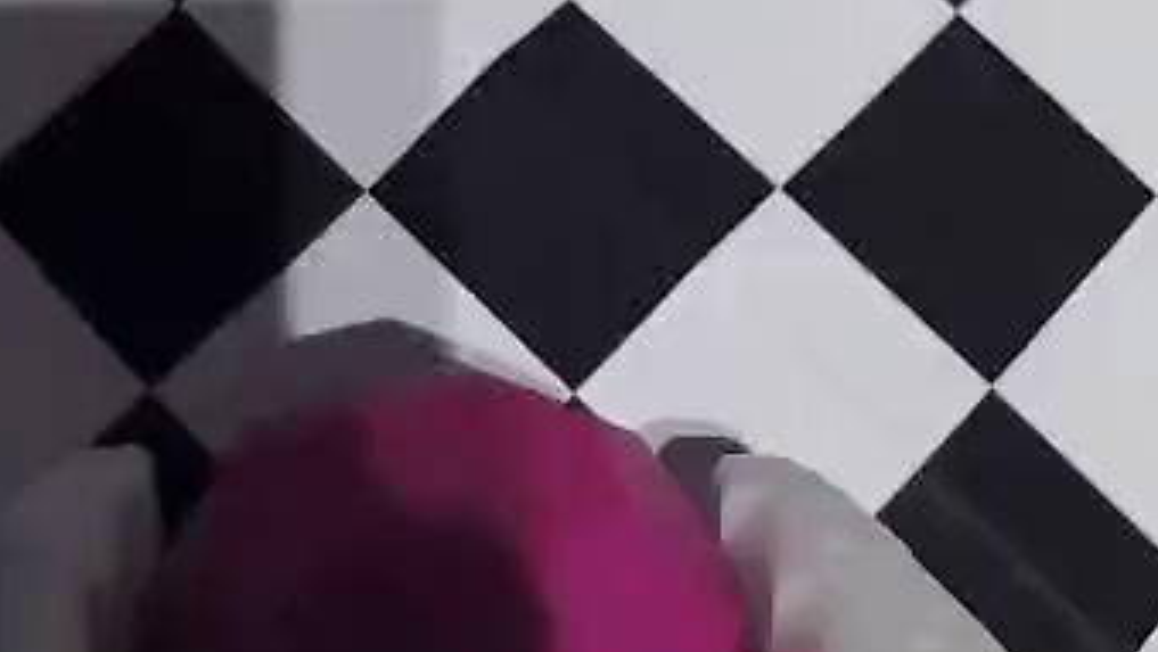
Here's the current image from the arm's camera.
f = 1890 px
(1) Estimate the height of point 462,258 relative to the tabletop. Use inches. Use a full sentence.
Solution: Relative to the tabletop, the height of point 462,258 is 0.0 inches.
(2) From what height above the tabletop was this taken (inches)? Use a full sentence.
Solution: The lens's height over the tabletop is 4.8 inches.
